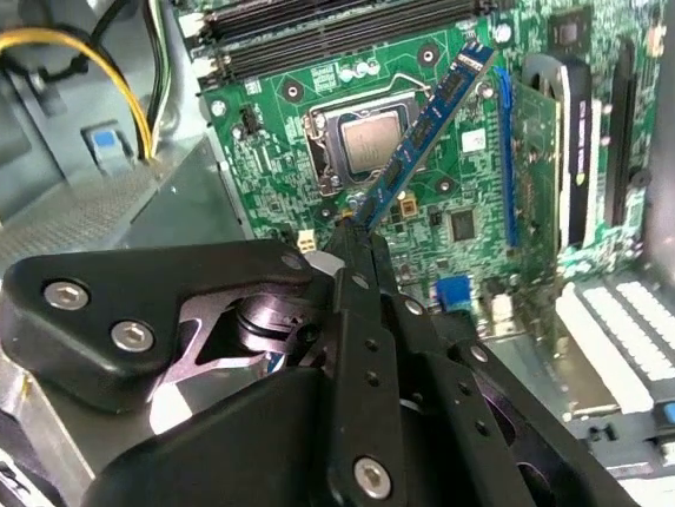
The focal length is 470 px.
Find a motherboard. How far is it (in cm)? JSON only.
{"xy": [524, 203], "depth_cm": 25.6}
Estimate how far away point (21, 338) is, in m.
0.07
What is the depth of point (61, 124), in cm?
28.1
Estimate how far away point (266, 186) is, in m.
0.29
